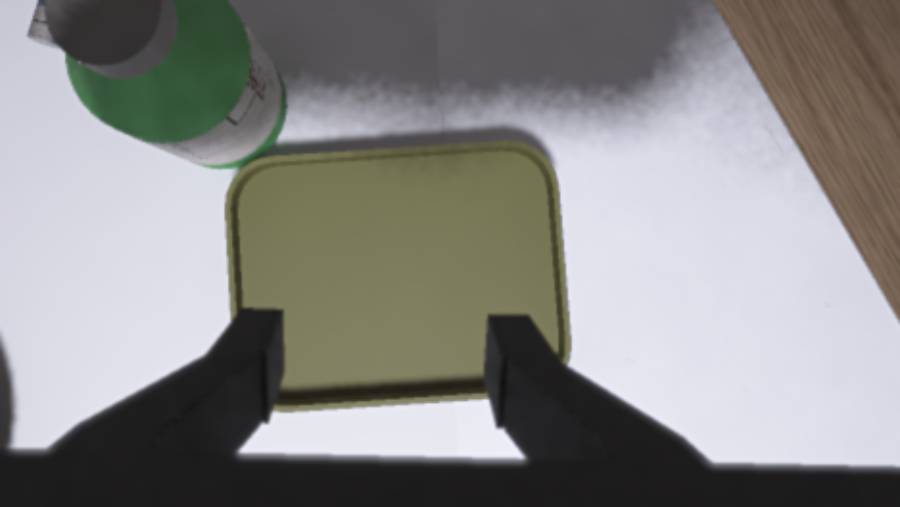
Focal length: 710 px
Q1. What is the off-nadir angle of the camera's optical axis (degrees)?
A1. 3°.

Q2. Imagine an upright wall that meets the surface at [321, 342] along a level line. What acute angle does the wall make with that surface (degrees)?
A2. 90°.

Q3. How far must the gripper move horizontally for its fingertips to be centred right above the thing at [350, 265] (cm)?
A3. 1 cm.

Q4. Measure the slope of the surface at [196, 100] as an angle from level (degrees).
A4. 59°.

